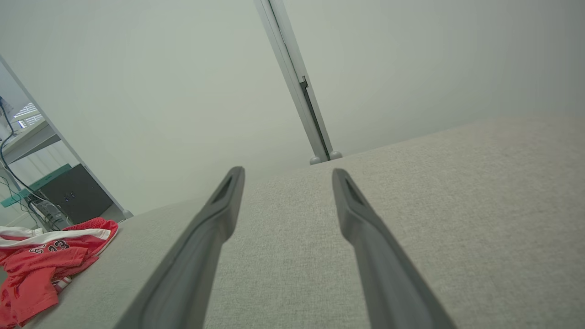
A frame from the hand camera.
the point at 486,99 depth (from camera) = 578 millimeters
lens-to-point at 174,132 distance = 792 millimeters
closer to viewer the point at 471,146 vs the point at 295,35 = the point at 471,146
